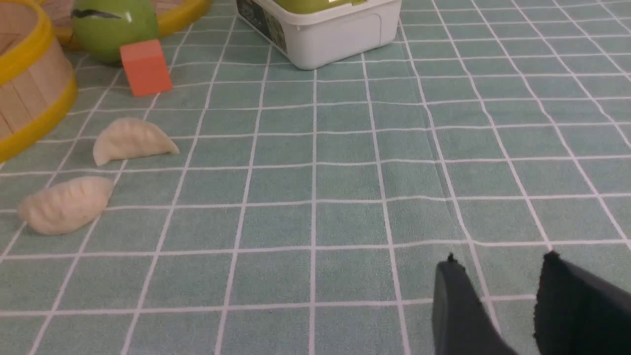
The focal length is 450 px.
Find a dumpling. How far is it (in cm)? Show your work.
Pixel: (132, 139)
Endpoints: (94, 144), (164, 133)
Size in the image = √((164 − 94)² + (144 − 133)²) = 71 px
Actual size ≈ 5.0 cm
Distance from the camera = focal length × actual size / size in the image = 450 × 5.0 / 71 = 31.7 cm
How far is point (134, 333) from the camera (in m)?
0.24
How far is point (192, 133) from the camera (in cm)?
36.8
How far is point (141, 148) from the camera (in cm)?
34.2
